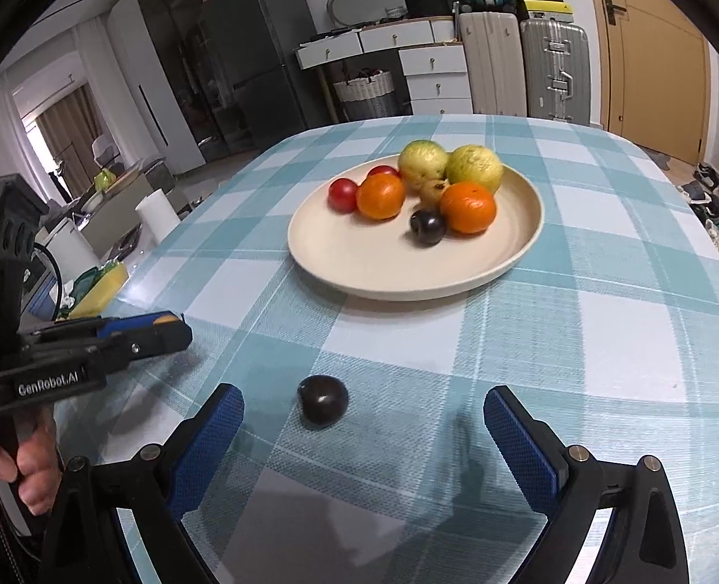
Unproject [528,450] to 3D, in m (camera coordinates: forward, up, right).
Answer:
(0.071, -0.047, 0.050)

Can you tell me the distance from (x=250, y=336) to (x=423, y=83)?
5.464 ft

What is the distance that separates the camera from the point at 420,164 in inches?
9.35

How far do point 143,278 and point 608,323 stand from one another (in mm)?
473

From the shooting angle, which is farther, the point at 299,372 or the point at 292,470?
the point at 299,372

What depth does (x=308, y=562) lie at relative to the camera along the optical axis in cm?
9.3

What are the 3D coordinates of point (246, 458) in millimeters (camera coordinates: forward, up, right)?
(137, -89, -61)

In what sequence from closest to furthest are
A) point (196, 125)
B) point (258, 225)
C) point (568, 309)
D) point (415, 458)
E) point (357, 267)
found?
point (415, 458), point (568, 309), point (357, 267), point (258, 225), point (196, 125)

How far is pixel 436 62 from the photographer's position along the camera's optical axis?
119.6 cm

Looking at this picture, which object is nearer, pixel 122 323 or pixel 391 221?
pixel 122 323

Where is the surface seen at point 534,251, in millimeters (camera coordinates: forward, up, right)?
(189, 30, 125)

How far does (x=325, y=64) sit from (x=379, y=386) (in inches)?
82.64

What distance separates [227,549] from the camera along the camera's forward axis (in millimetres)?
100

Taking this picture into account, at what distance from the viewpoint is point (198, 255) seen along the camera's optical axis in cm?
31.0

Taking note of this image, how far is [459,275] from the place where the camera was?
0.186 meters

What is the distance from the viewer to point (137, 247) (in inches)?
26.91

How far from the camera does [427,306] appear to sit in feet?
0.590

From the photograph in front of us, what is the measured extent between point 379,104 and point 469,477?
6.025 feet

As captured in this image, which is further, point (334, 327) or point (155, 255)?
point (155, 255)

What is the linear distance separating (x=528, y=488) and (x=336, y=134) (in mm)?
565

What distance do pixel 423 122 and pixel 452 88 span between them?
47.63 inches

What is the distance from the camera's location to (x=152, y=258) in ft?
1.168

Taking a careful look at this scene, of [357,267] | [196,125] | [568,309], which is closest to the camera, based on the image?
[568,309]
